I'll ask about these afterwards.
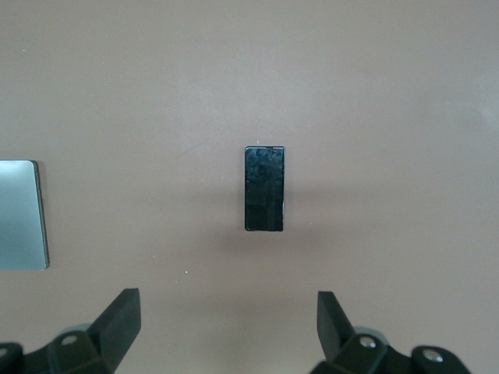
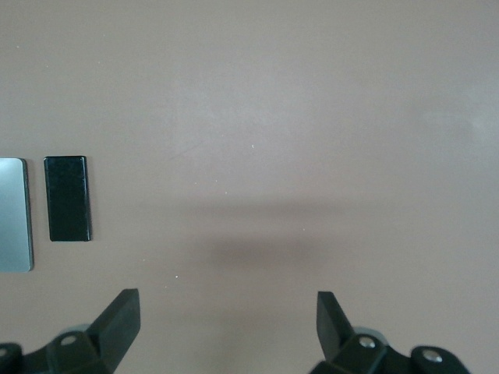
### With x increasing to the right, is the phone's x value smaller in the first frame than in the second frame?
no

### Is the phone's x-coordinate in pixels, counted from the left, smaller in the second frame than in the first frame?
yes

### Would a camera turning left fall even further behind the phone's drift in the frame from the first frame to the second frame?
no

